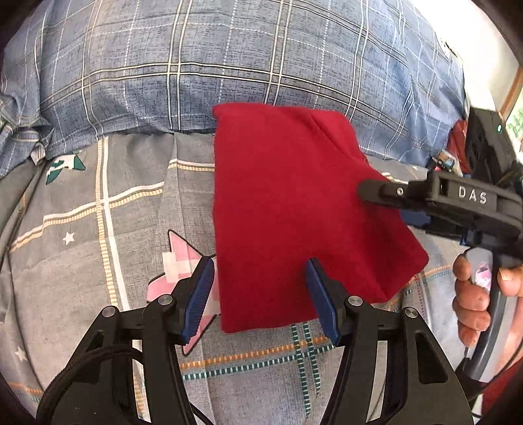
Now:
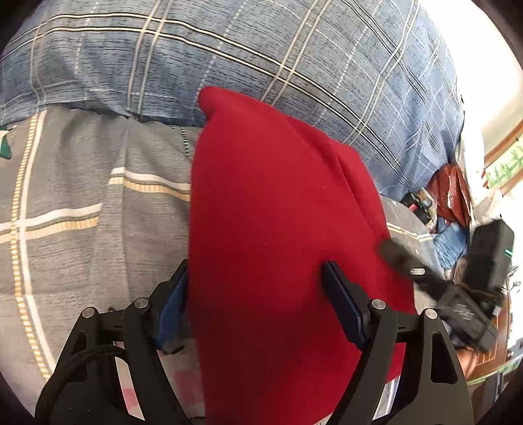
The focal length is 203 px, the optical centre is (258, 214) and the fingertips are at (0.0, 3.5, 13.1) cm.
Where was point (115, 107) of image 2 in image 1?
[161, 128]
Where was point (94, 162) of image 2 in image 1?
[156, 161]
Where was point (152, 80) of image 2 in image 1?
[184, 104]
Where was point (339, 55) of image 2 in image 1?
[313, 51]
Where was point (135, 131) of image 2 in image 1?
[181, 139]
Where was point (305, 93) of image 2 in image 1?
[296, 88]
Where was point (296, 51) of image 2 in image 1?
[278, 60]
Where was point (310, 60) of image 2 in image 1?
[291, 63]
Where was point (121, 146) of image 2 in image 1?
[172, 149]
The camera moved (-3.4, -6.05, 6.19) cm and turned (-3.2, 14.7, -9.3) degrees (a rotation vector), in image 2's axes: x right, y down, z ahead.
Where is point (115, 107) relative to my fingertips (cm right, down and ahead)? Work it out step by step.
In image 1: (161, 128)
Lens distortion: too large to triangulate
Depth ≈ 15.2 cm
Right of the camera ≈ -15.1 cm
Down from the camera ≈ -11.3 cm
Offset = (right, down, depth) − fingertips = (-15.1, -11.3, 15.2) − (0.0, 3.5, 13.1) = (-15.1, -14.8, 2.1) cm
Between the fingers? no
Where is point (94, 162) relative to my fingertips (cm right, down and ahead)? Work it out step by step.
In image 1: (156, 161)
Lens distortion: significant, but it mostly cancels in the depth
Corrected for the turn = (156, 161) rotated by (3.2, -14.7, 9.3) degrees = (90, 114)
Disparity in y = 114 − 162 = -48 px
Pixels from centre = 114 − 214 = -100 px
Depth = (focal length × move down − pixels from centre × move ahead) / disparity = (203 × (-6.05) − (-100) × 6.19) / (-48) = (-1228.15 − (-619)) / (-48) = -609.15 / (-48) = 12.7 cm
Right of the camera ≈ -14.0 cm
Down from the camera ≈ -4.5 cm
Offset = (right, down, depth) − fingertips = (-14.0, -4.5, 12.7) − (0.0, 3.5, 13.1) = (-14.0, -8.0, -0.4) cm
Between the fingers? no
